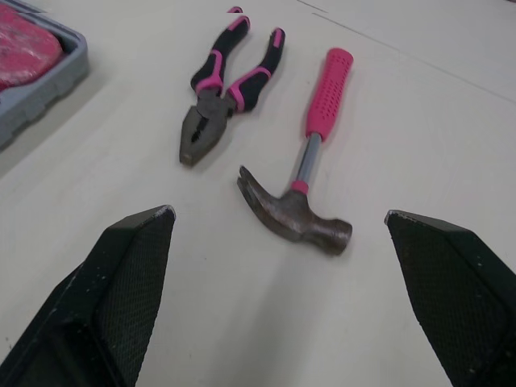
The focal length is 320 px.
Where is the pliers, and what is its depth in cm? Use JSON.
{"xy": [205, 122], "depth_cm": 19.7}
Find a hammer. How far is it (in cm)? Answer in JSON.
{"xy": [287, 215], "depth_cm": 17.5}
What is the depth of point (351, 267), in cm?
17.5
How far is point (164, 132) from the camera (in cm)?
19.9
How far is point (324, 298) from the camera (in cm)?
16.5
